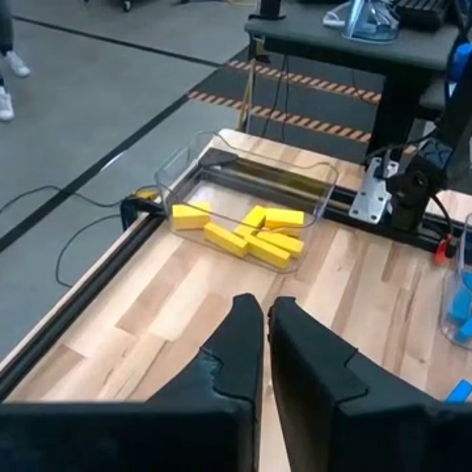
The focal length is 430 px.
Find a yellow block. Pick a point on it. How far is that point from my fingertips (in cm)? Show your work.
Where the fingertips would meet: at (267, 314), depth: about 11.0 cm
Yellow block: at (219, 236), depth: about 67.0 cm
Ahead = object depth - fingertip depth = 67.0 - 11.0 = 56.0 cm
Right of the fingertips: about -2.3 cm
Down from the fingertips: about -2.4 cm
Distance = sqrt(ahead^2 + right^2 + down^2) = sqrt(56.0^2 + (-2.3)^2 + (-2.4)^2) = 56.1 cm
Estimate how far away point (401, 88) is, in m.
0.936
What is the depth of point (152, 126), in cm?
262.2
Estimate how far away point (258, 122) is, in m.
2.590
